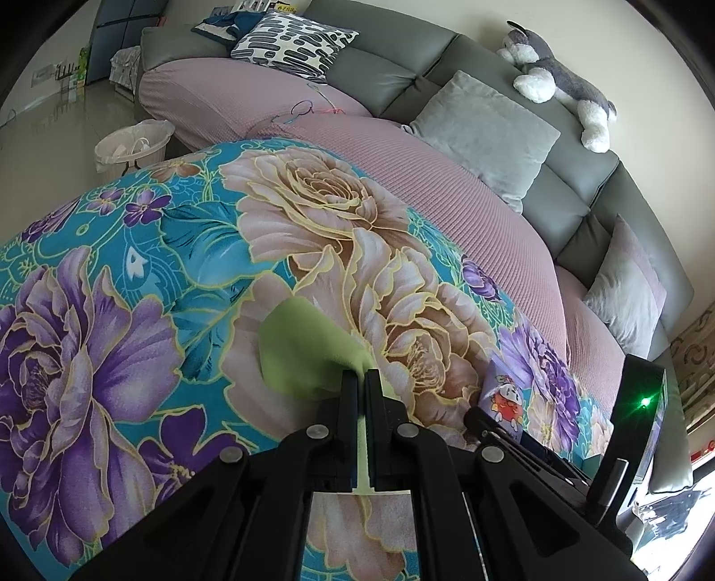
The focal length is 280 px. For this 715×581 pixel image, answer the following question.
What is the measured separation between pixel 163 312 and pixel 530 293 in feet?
1.594

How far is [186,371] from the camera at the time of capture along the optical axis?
13.5cm

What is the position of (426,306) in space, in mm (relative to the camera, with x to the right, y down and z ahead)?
(64, -1, 248)

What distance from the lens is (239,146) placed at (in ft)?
0.895

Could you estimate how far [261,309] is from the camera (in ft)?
0.573

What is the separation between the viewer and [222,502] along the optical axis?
0.047m

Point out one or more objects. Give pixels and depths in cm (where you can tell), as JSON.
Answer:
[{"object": "green cloth", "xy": [304, 353], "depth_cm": 12.1}, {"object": "flowered blanket", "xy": [112, 313]}]

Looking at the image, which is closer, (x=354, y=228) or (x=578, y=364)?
(x=354, y=228)

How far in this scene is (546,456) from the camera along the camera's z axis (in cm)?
15.4

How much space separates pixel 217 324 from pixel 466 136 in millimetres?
743

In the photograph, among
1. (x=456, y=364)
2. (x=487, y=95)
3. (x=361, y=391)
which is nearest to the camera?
(x=361, y=391)

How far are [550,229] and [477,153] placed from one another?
367mm

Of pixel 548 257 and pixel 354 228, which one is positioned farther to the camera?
pixel 548 257

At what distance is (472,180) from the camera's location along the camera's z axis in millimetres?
571

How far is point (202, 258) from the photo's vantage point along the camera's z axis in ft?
0.565

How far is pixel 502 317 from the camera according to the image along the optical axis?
301 millimetres

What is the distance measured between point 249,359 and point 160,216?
5.61 inches

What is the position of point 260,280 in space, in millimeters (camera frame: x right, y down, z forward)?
(-67, -19, 184)
